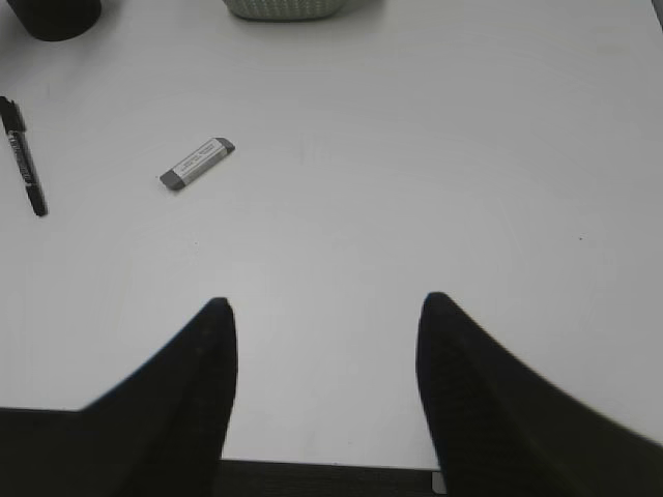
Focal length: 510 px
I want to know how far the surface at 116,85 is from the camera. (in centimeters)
46.9 centimeters.
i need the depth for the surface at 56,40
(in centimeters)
50.0 centimeters.
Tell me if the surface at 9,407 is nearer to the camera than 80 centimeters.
Yes.
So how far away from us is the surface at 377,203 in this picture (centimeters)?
39.5 centimeters.
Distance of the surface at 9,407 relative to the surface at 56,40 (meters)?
0.347 meters.
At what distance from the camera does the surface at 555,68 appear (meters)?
0.452 meters.
